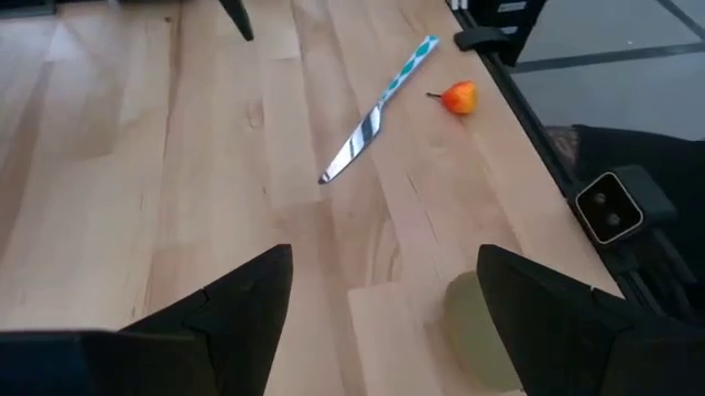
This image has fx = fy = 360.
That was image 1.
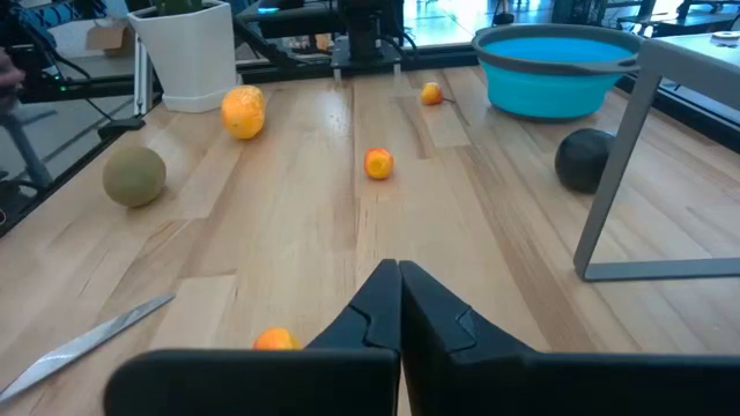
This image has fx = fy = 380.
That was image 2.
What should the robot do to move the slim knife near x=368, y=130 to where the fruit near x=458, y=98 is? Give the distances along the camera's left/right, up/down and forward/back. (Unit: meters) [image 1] Right: 0.085 meters, up: 0.030 meters and back: 0.002 meters.
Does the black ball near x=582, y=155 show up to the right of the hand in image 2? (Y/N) Y.
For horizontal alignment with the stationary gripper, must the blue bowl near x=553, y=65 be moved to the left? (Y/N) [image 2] Y.
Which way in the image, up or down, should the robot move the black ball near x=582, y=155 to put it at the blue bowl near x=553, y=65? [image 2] Up.
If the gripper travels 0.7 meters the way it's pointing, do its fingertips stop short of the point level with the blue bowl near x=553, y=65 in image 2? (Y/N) N.
